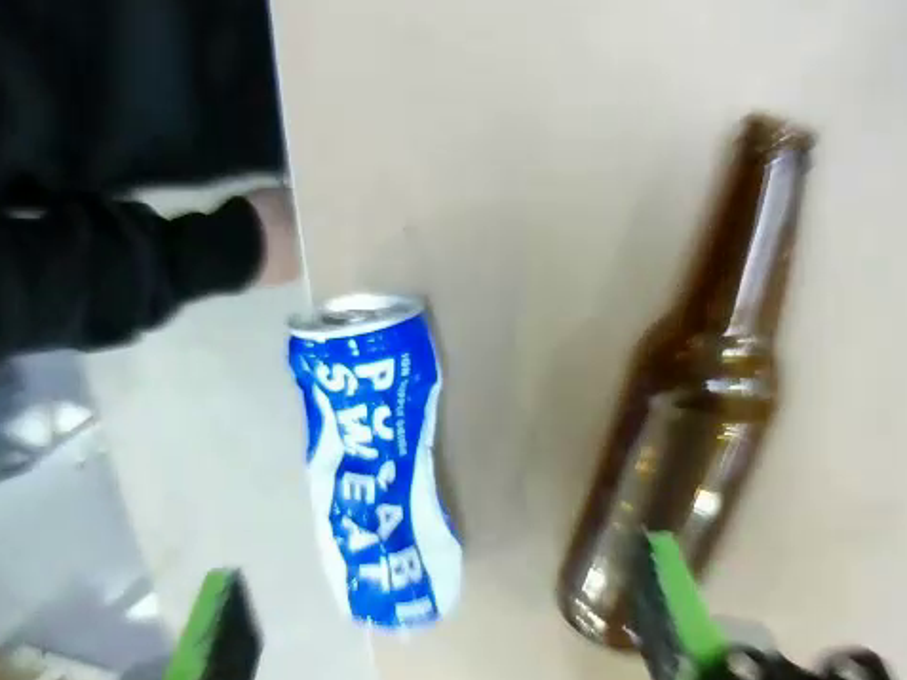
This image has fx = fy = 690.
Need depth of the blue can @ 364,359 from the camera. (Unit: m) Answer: It's about 0.234 m away.
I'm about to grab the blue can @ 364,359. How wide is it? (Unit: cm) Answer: Around 4.8 cm, I'd say.
